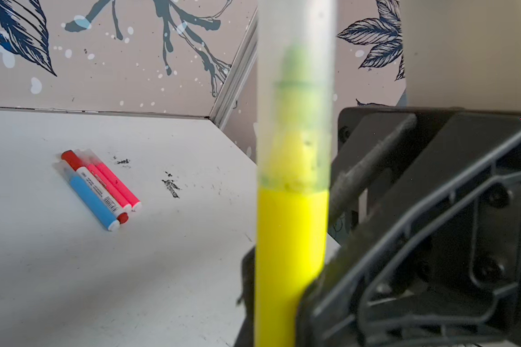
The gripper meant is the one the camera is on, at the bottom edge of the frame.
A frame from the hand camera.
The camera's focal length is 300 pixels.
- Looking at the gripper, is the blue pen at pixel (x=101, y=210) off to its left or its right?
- Left
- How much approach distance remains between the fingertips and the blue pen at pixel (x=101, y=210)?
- ~10.8 in
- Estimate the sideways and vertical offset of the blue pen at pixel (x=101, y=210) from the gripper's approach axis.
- 9.5 in to the left, 6.2 in down
